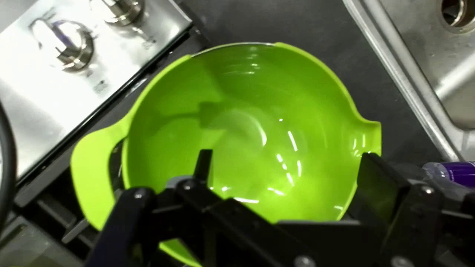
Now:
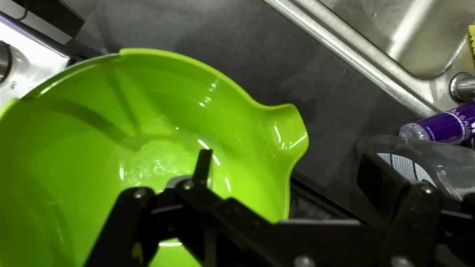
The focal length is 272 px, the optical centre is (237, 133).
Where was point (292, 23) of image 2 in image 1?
[367, 44]
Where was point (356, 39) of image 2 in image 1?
[416, 75]
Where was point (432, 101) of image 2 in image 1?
[460, 148]
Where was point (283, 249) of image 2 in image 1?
on the gripper
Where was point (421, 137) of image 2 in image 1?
[443, 177]
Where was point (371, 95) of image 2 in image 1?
[411, 127]
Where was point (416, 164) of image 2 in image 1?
hidden
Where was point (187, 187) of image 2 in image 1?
on the gripper
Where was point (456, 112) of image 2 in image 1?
out of view
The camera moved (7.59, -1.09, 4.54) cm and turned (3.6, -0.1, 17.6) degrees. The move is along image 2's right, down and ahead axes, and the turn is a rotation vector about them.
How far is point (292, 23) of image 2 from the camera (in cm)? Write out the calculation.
Same point in image 1: (367, 44)
Lens distortion: small
Without the rotation = (367, 44) rotated by (-3.6, 0.1, -17.6) degrees = (335, 28)
Disparity in x = 335 − 292 = 43 px
Pixels from centre = 335 − 237 = 98 px
Depth = (focal length × move right − pixels from centre × move ahead) / disparity = (272 × 7.59 − 98 × 4.54) / 43 = (2064.48 − 444.92) / 43 = 1619.56 / 43 = 37.7 cm
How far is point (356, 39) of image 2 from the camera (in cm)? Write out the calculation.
Same point in image 1: (416, 75)
Lens distortion: small
Without the rotation = (416, 75) rotated by (-3.6, 0.1, -17.6) degrees = (391, 42)
Disparity in x = 391 − 356 = 35 px
Pixels from centre = 391 − 237 = 154 px
Depth = (focal length × move right − pixels from centre × move ahead) / disparity = (272 × 7.59 − 154 × 4.54) / 35 = (2064.48 − 699.16) / 35 = 1365.32 / 35 = 39.0 cm
